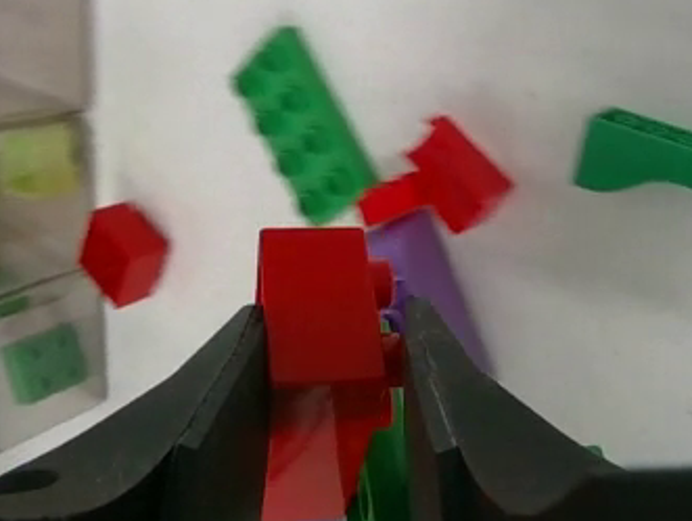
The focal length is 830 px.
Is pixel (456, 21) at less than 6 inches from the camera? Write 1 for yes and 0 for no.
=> 0
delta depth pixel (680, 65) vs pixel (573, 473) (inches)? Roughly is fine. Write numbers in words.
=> Five inches.
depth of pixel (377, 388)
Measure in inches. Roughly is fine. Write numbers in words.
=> Five inches.
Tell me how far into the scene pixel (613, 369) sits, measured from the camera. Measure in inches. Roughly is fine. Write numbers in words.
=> Nine inches.
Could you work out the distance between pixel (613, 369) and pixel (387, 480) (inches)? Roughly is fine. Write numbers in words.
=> Four inches.
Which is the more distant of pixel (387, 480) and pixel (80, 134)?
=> Pixel (80, 134).
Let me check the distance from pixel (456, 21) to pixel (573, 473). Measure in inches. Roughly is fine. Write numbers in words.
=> Seven inches.
